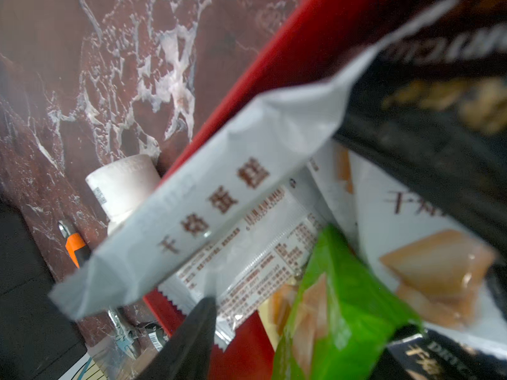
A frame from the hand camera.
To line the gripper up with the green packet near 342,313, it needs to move 0.7in to the right.
